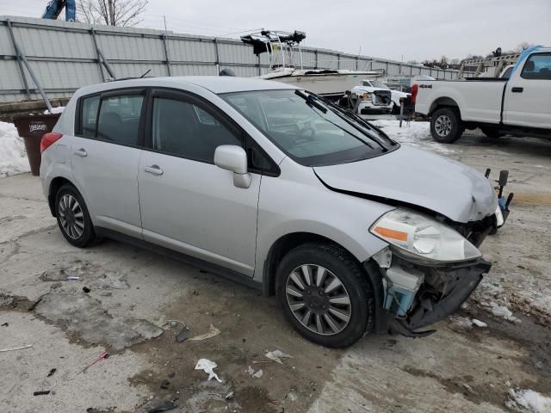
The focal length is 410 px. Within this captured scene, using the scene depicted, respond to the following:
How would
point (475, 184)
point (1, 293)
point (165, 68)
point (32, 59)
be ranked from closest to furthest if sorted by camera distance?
point (475, 184) < point (1, 293) < point (32, 59) < point (165, 68)

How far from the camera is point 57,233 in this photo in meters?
4.88

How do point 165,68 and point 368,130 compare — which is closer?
point 368,130

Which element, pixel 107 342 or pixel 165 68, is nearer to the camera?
pixel 107 342

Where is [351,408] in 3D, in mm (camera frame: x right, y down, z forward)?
(421, 1115, 2266)

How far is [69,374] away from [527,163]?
28.4ft

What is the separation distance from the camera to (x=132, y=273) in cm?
386

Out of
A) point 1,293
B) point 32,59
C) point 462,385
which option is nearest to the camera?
point 462,385

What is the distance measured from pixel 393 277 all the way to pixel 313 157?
0.99 m

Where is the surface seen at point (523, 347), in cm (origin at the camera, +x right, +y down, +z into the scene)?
(166, 94, 275)

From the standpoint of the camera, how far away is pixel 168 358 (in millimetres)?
2678

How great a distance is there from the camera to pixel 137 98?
3.62 metres

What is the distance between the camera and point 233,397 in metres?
2.35

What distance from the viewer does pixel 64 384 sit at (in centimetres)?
246

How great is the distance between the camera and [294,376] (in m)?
2.50

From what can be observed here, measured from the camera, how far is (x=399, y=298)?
2424 mm

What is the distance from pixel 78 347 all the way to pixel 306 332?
155 cm

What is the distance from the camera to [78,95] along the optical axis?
420 centimetres

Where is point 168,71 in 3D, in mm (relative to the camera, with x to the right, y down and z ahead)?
(-4128, -5189, 15805)

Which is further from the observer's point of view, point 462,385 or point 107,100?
point 107,100

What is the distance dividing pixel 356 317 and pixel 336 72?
12.3m

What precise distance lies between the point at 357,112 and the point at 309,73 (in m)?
3.65

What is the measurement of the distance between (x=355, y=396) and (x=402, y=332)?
1.53ft
